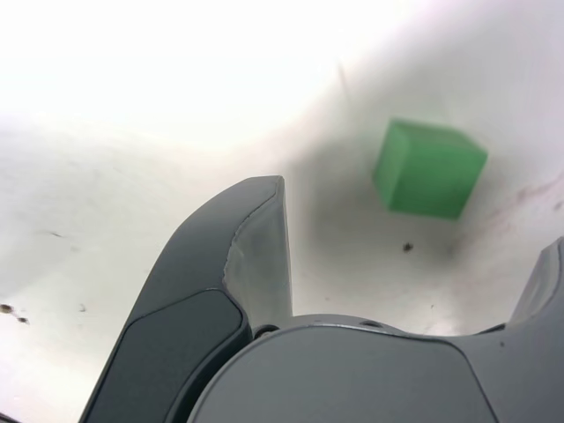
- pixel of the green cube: (429, 167)
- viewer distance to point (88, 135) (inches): 8.2
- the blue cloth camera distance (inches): Blue cloth not found.
